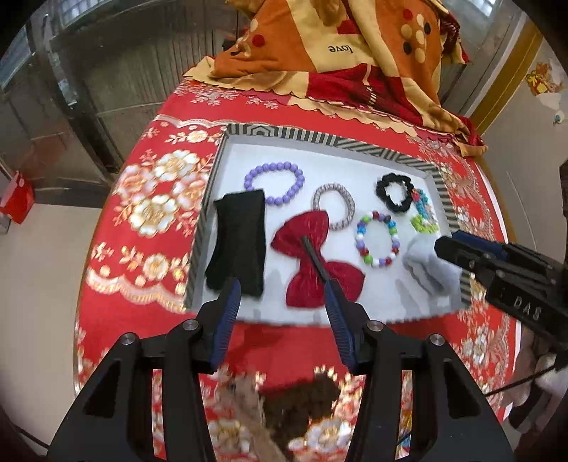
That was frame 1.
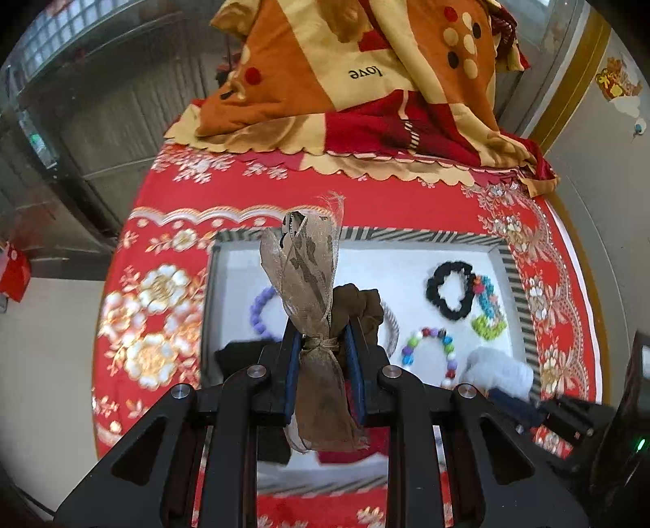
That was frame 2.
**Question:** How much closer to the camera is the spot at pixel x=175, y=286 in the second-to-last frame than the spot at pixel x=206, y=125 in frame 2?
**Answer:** 10.8 cm

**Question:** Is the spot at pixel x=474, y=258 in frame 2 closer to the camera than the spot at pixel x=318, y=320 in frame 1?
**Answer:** No

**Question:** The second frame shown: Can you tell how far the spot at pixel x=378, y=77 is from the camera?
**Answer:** 31.7 cm

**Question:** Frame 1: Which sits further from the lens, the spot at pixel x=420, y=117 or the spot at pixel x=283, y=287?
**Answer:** The spot at pixel x=420, y=117

